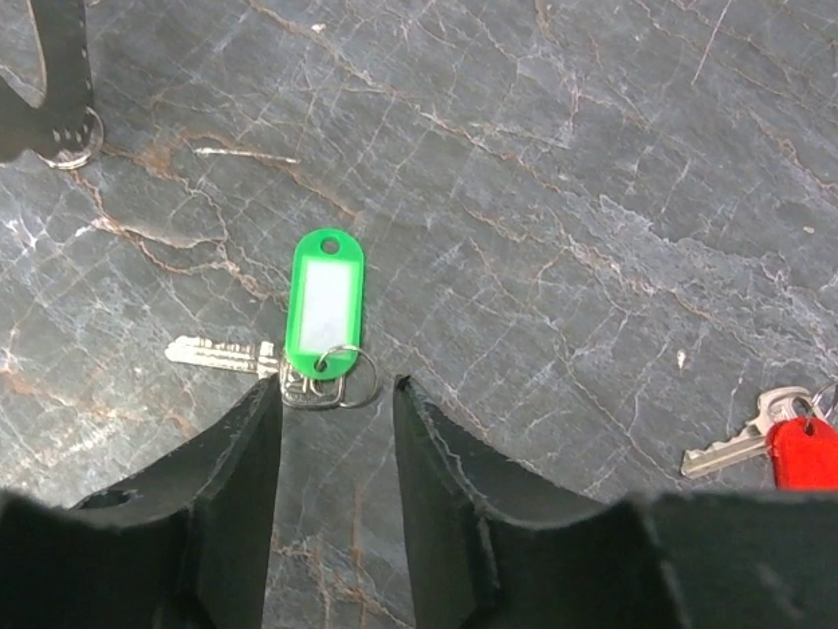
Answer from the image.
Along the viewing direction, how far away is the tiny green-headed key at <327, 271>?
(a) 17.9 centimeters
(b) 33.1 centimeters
a
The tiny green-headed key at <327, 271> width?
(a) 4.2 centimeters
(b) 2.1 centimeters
b
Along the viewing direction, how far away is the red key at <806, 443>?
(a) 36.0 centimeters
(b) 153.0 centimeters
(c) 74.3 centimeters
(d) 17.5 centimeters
d
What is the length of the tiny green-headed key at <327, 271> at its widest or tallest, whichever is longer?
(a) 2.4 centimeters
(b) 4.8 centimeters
b
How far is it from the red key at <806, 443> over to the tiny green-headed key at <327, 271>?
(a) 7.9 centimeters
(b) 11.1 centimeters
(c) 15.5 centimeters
c
